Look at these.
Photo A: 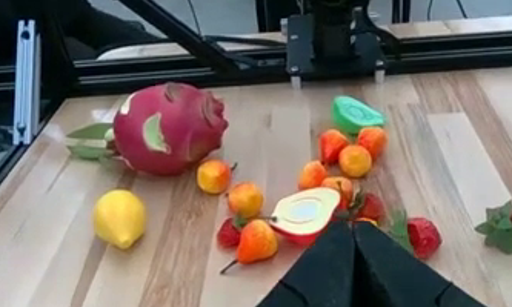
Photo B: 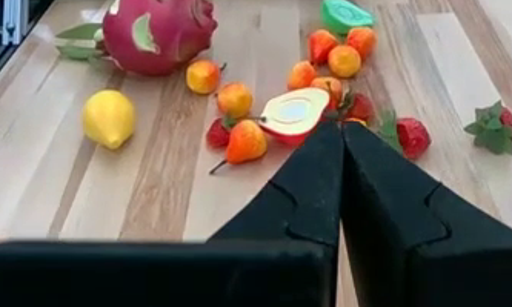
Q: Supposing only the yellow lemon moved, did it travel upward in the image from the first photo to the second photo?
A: yes
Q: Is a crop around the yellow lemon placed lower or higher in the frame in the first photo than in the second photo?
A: lower
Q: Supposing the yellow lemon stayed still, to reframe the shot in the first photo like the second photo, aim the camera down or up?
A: down
